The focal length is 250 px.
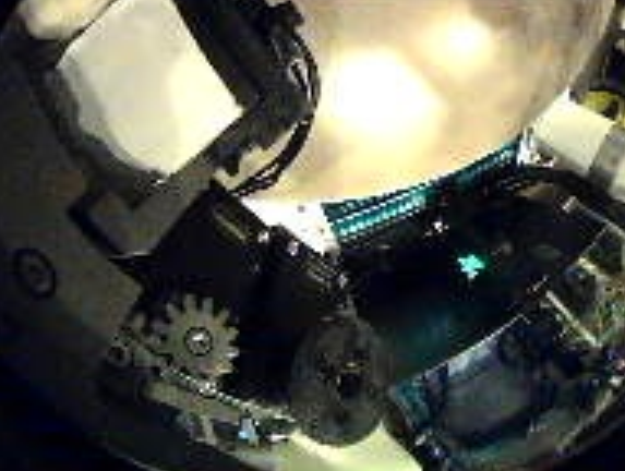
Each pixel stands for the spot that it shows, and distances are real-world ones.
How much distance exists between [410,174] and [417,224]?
0.190m

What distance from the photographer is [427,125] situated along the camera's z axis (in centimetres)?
16.0

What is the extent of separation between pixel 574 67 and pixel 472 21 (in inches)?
8.29

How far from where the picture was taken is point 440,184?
1.064ft

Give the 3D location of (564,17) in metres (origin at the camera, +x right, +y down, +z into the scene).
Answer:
(0.250, -0.156, 0.099)

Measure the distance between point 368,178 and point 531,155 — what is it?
1.178 ft

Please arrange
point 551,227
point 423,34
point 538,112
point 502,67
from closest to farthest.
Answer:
1. point 423,34
2. point 502,67
3. point 538,112
4. point 551,227

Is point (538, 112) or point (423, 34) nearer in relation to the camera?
point (423, 34)

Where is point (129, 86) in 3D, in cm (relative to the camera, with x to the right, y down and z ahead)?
(-10.7, -6.3, 10.8)

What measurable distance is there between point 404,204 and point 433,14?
0.261 meters

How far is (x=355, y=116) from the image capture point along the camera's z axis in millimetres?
142

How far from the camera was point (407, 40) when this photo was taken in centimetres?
10.5

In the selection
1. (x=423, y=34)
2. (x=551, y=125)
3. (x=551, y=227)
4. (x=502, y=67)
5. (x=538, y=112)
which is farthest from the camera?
(x=551, y=227)

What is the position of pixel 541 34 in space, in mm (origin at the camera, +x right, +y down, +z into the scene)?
(207, -137, 111)

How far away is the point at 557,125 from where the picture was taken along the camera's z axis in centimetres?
24.9

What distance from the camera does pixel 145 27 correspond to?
0.272 ft

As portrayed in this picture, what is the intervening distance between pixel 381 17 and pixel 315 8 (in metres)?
0.039

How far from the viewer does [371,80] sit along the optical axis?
4.84 inches

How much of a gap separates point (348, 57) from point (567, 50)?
0.264 meters

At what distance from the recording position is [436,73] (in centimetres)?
12.6

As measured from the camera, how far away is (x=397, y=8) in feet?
0.288

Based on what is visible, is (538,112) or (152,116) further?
(538,112)

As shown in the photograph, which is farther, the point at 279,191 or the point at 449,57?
the point at 279,191
